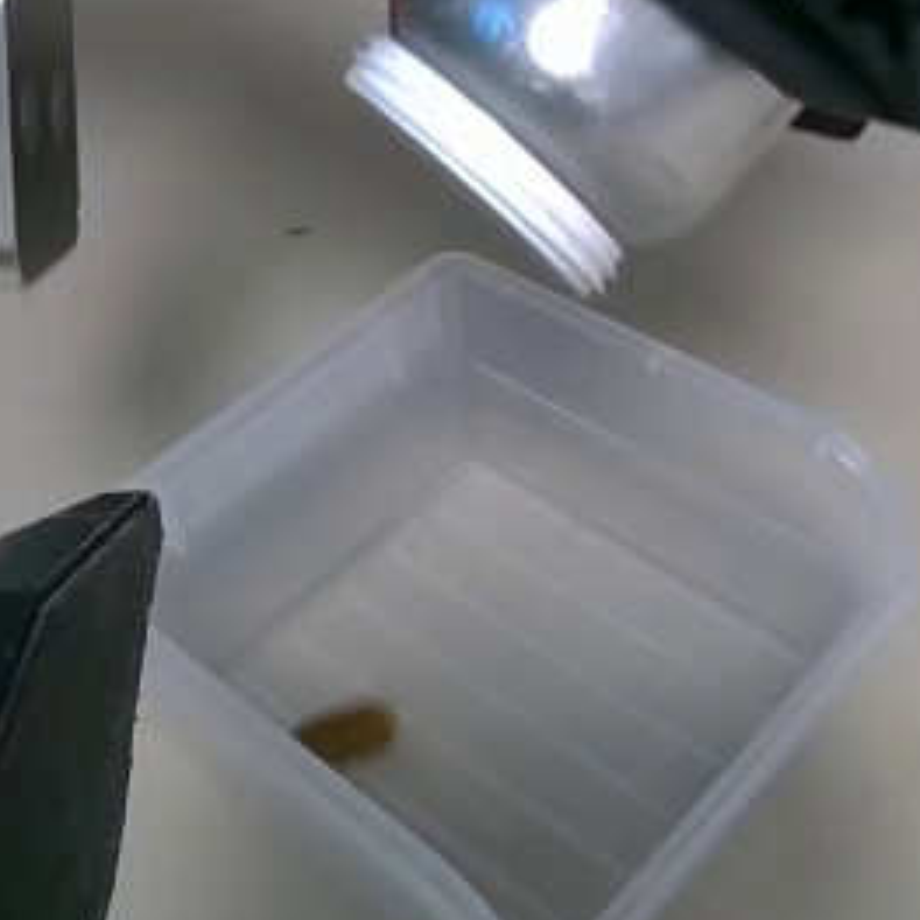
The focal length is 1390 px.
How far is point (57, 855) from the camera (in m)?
0.095
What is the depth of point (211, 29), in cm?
45.1
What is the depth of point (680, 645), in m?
0.252
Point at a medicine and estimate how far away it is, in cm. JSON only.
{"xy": [348, 732], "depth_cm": 24.2}
